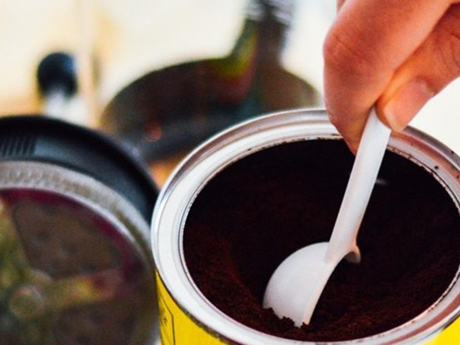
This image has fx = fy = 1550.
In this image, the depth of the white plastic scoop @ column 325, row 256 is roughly 469 mm.
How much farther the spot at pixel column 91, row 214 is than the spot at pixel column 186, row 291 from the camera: 83 mm.
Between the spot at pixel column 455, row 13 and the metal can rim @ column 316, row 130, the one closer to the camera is the spot at pixel column 455, row 13.
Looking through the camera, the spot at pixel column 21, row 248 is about 541 mm away.
